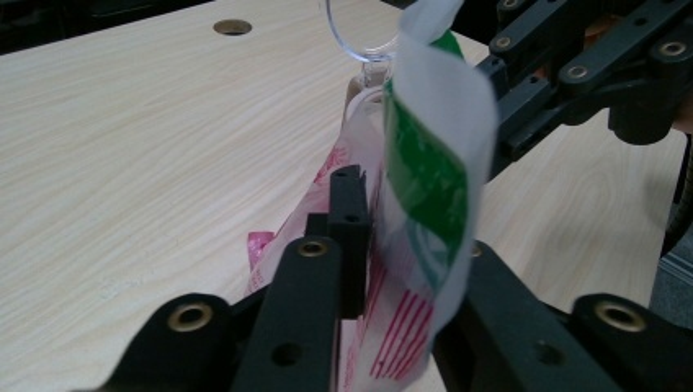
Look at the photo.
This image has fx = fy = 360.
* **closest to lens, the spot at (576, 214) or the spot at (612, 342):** the spot at (612, 342)
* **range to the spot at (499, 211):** 297 mm
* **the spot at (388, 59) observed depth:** 231 mm
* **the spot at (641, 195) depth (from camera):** 332 mm
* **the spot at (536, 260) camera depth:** 268 mm
